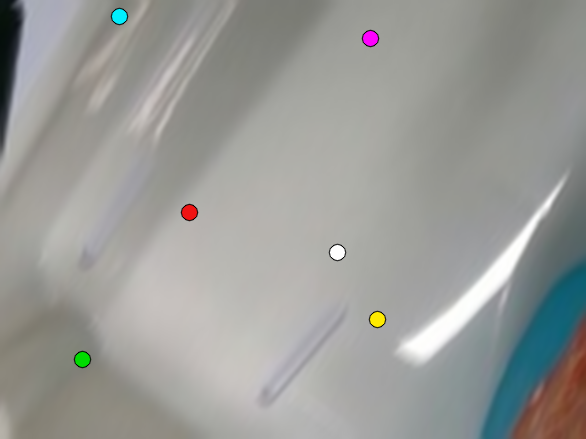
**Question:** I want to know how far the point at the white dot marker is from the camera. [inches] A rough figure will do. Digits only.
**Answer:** 7

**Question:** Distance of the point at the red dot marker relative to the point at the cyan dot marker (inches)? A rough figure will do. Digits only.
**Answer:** 2

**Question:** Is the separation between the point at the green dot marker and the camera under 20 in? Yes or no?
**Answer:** Yes

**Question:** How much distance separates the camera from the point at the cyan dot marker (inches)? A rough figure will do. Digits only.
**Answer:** 6

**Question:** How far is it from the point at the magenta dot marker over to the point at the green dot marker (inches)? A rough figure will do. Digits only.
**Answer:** 4

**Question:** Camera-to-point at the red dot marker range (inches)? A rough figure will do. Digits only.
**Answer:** 7

